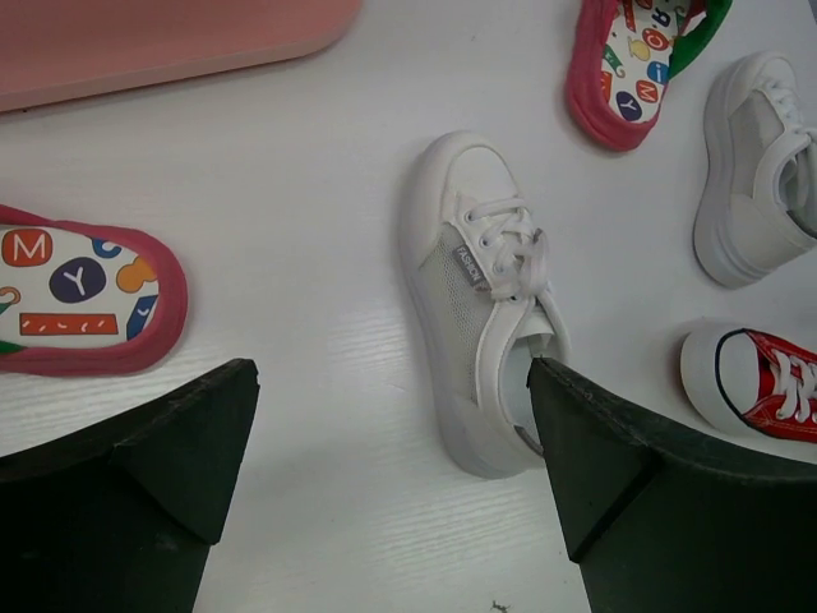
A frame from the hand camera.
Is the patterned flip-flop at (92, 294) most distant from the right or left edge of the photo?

right

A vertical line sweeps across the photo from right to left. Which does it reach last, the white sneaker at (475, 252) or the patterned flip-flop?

the patterned flip-flop

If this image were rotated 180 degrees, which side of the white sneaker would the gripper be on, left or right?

right

